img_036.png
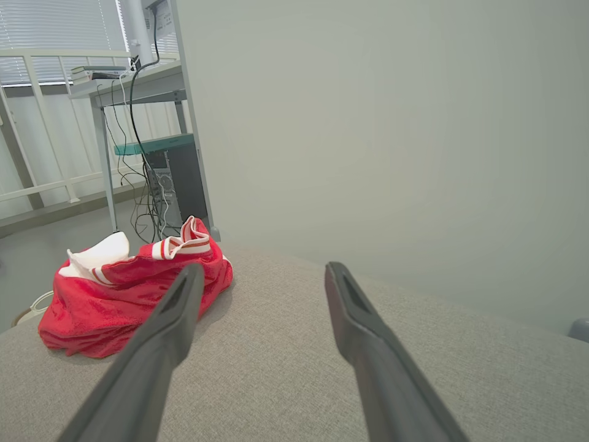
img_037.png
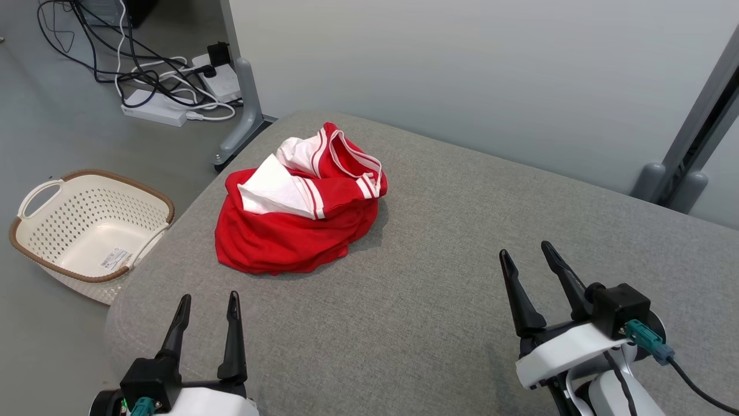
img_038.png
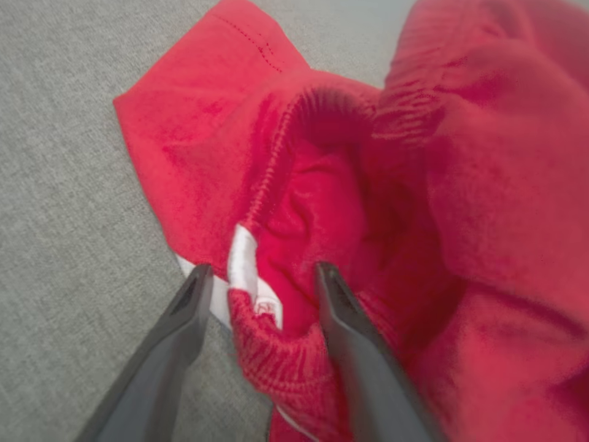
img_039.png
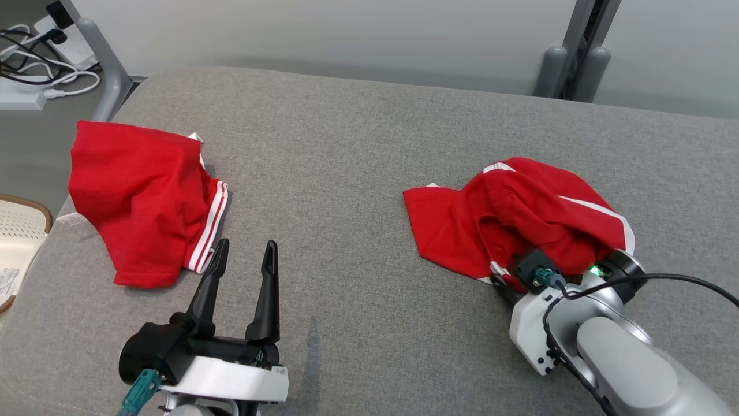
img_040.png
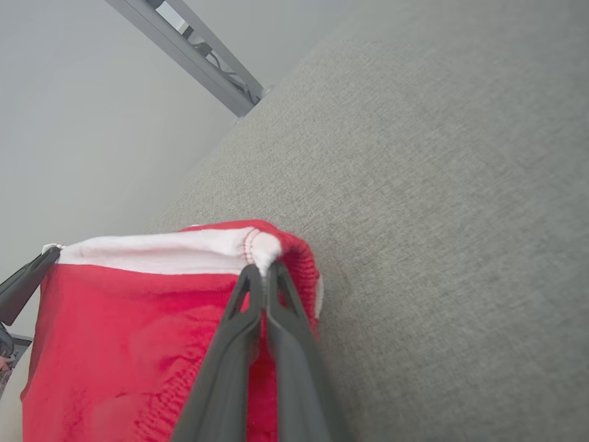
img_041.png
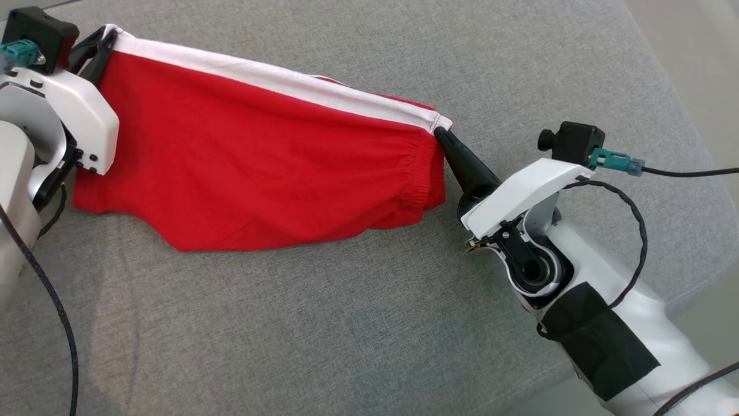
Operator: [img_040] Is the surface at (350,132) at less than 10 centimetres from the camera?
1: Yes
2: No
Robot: 2
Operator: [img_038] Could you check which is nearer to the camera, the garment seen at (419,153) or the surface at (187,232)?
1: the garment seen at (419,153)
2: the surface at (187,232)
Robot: 1
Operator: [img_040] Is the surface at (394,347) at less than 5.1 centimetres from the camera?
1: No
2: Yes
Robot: 1
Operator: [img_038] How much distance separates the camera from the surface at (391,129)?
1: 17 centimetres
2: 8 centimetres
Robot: 2
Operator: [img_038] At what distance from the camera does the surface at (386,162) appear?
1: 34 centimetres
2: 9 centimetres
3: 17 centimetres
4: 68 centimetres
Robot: 2
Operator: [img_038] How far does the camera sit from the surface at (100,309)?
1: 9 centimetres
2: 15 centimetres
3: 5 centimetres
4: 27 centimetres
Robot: 1
